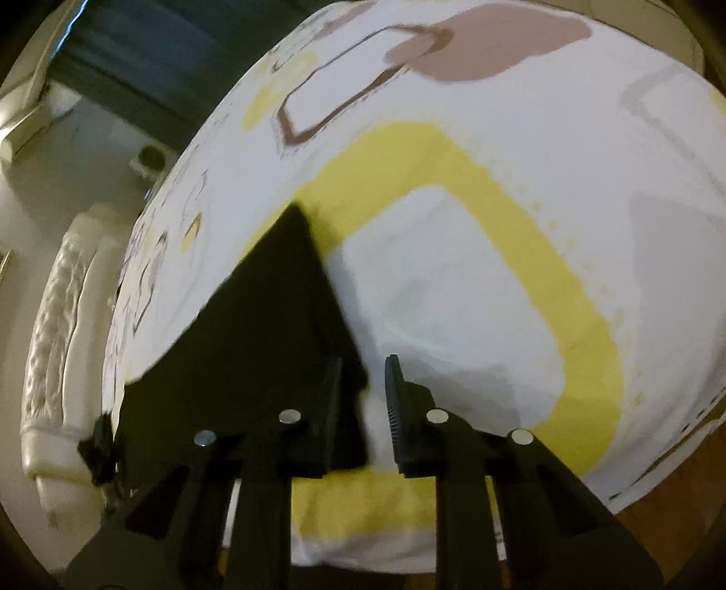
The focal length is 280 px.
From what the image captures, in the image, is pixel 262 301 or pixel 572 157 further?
pixel 262 301

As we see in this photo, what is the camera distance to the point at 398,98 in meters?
0.186

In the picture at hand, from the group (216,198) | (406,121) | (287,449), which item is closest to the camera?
(287,449)

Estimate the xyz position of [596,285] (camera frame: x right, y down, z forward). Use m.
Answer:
(0.094, -0.003, 0.085)

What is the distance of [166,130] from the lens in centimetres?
206.1

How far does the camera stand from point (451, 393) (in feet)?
0.358

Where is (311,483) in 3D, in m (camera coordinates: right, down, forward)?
(-0.030, 0.109, 0.132)

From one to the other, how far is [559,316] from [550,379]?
0.025 meters

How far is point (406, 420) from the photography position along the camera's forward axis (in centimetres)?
7.7

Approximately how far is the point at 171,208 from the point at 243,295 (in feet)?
2.221

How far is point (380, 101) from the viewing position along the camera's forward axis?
0.197 m

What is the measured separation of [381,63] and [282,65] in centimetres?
50.8

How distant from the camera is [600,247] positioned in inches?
3.40

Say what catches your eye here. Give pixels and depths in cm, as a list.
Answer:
- pants [272, 327]: 17.9 cm
- bed [521, 159]: 11.7 cm

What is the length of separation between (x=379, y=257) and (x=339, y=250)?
3.1 centimetres

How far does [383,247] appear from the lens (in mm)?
153

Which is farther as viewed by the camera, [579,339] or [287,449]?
[579,339]

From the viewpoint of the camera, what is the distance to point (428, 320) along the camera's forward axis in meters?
0.126
